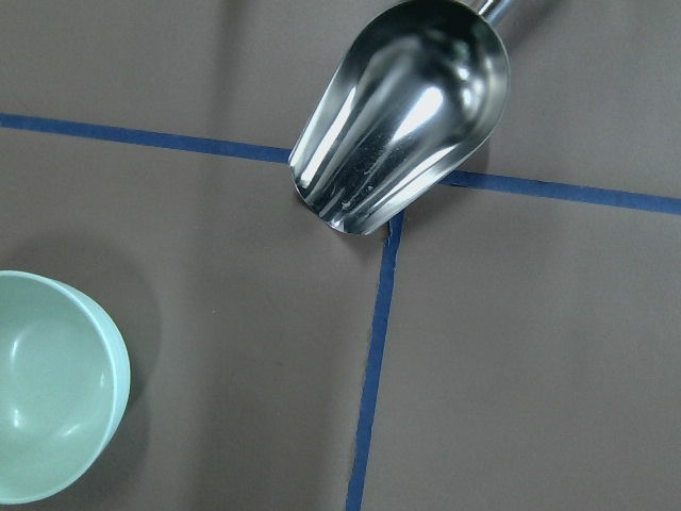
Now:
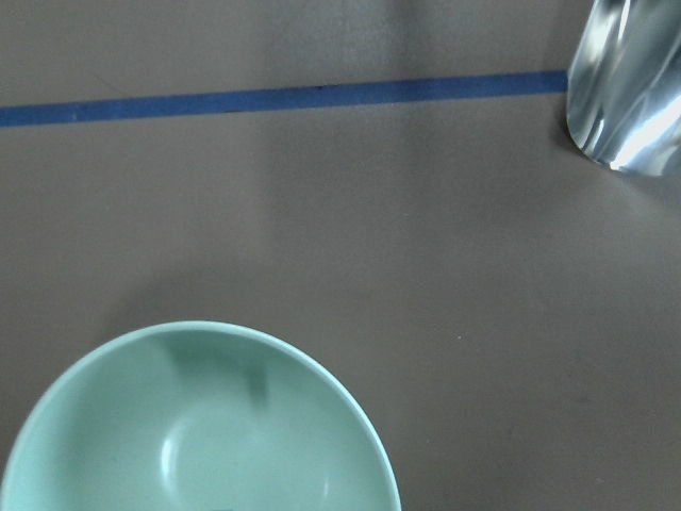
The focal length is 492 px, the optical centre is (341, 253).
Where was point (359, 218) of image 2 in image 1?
[166, 224]
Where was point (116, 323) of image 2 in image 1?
[5, 262]
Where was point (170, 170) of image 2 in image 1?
[55, 170]
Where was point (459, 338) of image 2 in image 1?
[213, 311]
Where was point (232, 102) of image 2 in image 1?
[101, 132]
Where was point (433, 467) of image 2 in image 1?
[182, 388]
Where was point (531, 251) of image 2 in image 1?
[268, 265]
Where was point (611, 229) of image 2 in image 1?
[319, 261]
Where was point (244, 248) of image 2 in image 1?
[92, 229]
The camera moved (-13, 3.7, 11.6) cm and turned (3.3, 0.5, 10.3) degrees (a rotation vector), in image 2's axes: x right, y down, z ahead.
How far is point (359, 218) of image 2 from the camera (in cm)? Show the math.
Same point in image 1: (166, 224)
Lens distortion: small
Without the rotation = (166, 224) rotated by (-3.3, -0.5, -10.3) degrees = (161, 284)
Parallax in x = 161 - 359 = -198 px
Pixels from centre = 161 - 341 = -180 px
Depth = (focal length × move right - pixels from centre × move ahead) / parallax = (492 × (-13) - (-180) × 11.6) / (-198) = (-6396 - (-2088)) / (-198) = -4308 / (-198) = 21.8 cm
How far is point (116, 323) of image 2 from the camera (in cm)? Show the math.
Same point in image 1: (5, 262)
Lens distortion: small
Without the rotation = (5, 262) rotated by (-3.3, -0.5, -10.3) degrees = (6, 352)
Parallax in x = 6 - 116 = -110 px
Pixels from centre = 6 - 341 = -335 px
Depth = (focal length × move right - pixels from centre × move ahead) / parallax = (492 × (-13) - (-335) × 11.6) / (-110) = (-6396 - (-3886)) / (-110) = -2510 / (-110) = 22.8 cm
